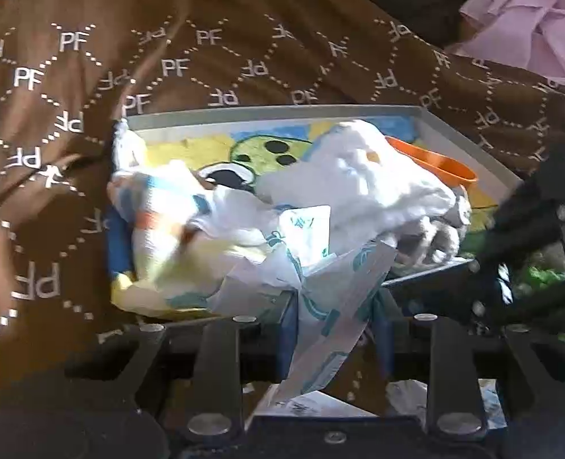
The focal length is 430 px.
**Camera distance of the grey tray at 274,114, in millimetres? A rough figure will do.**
439

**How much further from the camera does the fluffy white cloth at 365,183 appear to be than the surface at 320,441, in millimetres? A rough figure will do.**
187

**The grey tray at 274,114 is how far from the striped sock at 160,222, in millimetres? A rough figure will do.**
250

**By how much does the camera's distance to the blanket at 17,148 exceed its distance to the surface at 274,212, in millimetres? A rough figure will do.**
49

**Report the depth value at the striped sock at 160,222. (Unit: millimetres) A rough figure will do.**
226

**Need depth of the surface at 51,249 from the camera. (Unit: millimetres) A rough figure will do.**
245

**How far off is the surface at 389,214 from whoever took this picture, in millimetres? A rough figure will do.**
245

